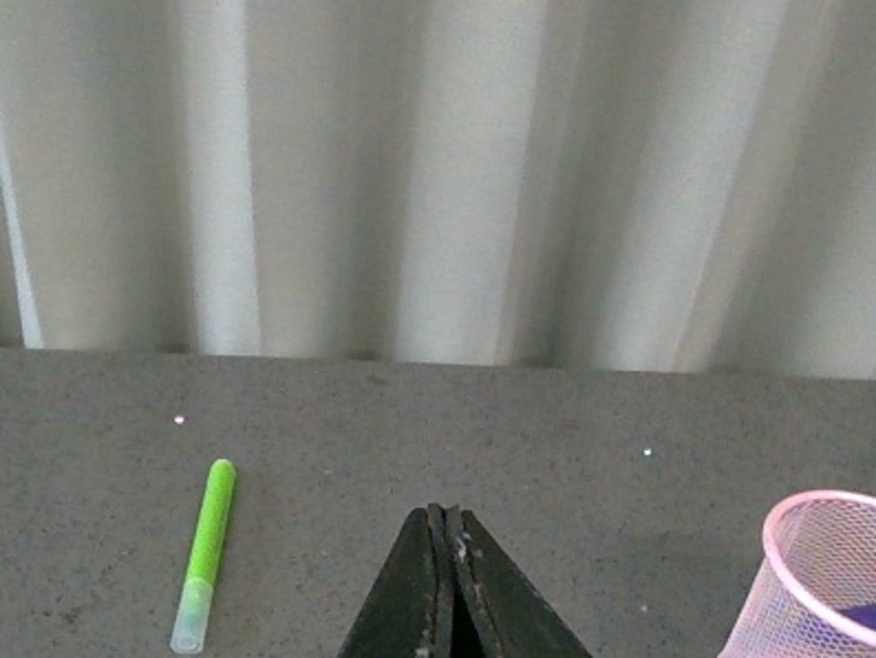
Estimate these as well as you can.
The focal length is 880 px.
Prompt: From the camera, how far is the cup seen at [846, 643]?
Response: 12.9 inches.

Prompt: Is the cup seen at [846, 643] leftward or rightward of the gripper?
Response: Right.

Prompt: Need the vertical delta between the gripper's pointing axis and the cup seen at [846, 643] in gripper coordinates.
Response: Down: 7.4 inches.

